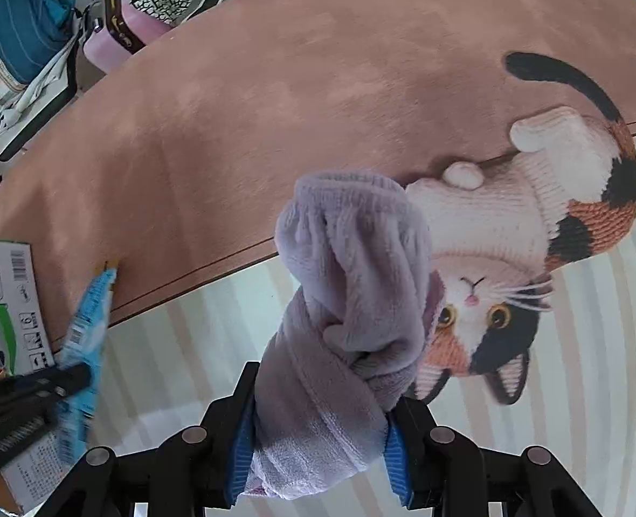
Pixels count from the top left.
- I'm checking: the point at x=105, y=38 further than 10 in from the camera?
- Yes
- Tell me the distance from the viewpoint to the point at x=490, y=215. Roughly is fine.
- 0.19 m
